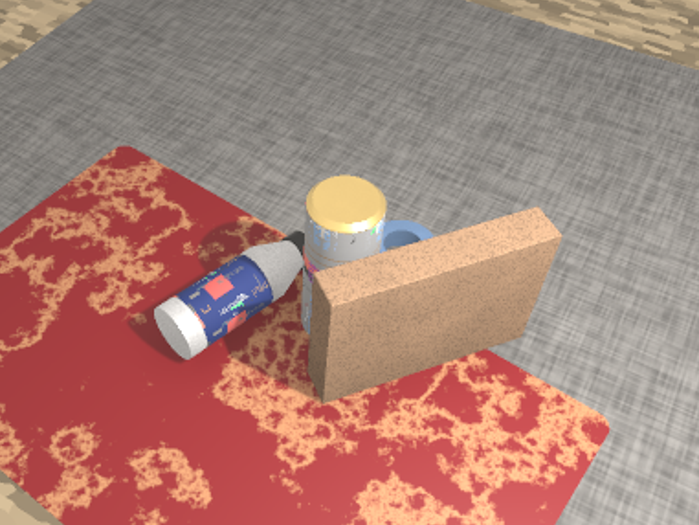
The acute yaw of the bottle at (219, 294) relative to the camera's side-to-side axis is 45 degrees.
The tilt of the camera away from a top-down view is 41 degrees.
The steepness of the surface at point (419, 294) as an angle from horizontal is 90 degrees.
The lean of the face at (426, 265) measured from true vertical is 89 degrees.
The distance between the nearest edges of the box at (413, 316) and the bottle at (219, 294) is 58 mm.
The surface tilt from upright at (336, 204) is 90 degrees.
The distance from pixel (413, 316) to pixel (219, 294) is 145 mm.
